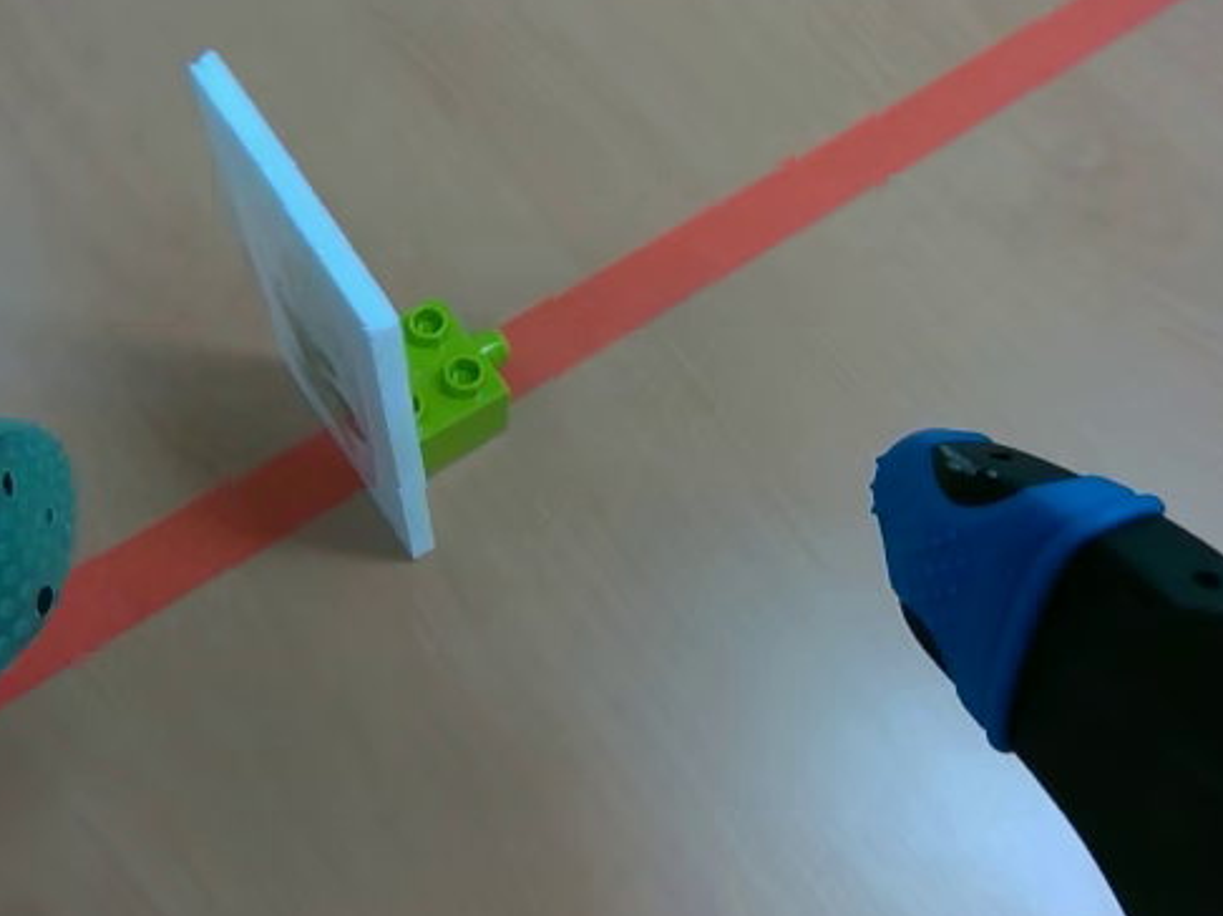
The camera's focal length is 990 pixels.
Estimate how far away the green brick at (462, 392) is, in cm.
24.4
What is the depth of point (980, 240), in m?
0.281
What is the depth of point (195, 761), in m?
0.218
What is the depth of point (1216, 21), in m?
0.321
